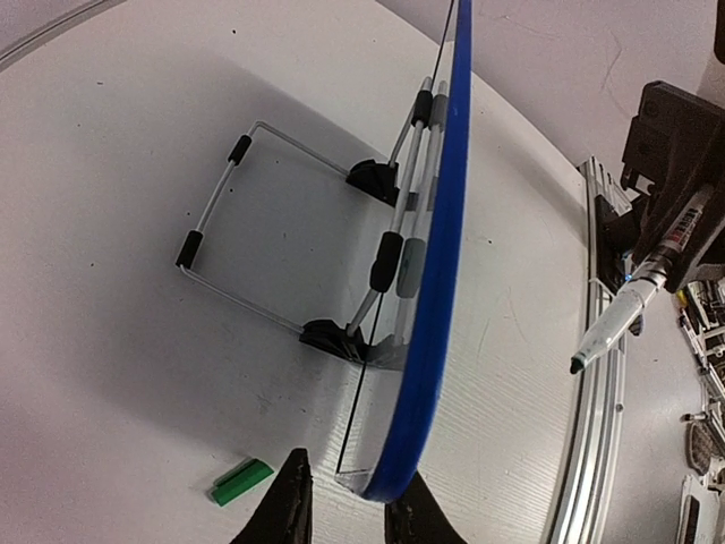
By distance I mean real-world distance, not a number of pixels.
How far apart, point to point, are pixel column 552, row 460 and pixel column 190, row 457? Reply in plain English.
Answer:
It's about 344 mm.
From this vantage point, how far off is pixel column 142, row 47? Reply in plain English.
Answer:
Close to 311 mm.
How far away does pixel column 462, row 271 sit from the point where this was shot? Reply in plain English.
Answer:
Roughly 373 mm.
What distance is pixel column 190, row 457 from the camera at? Reply in plain English.
Answer:
About 207 mm.
So is pixel column 569, row 422 further from the camera than 700 mm, would you say? Answer yes or no.
Answer:
No.
